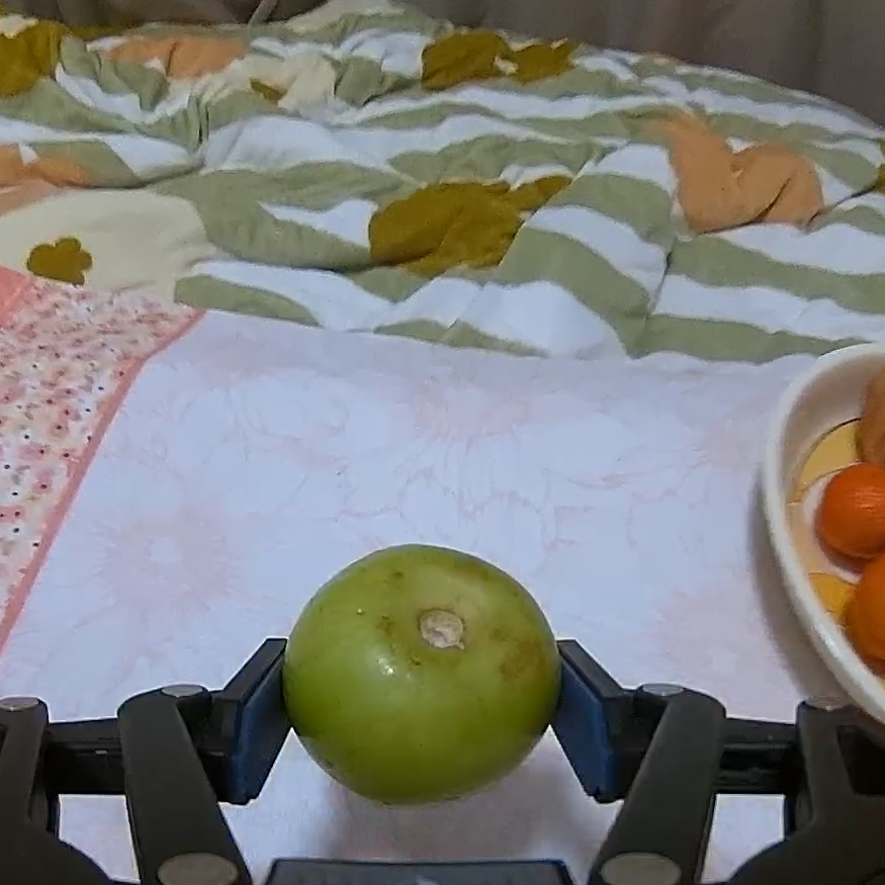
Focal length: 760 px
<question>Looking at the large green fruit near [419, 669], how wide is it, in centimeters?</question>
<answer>Approx. 4.4 centimeters</answer>
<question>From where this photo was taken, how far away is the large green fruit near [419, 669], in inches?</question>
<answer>Approx. 4.3 inches</answer>
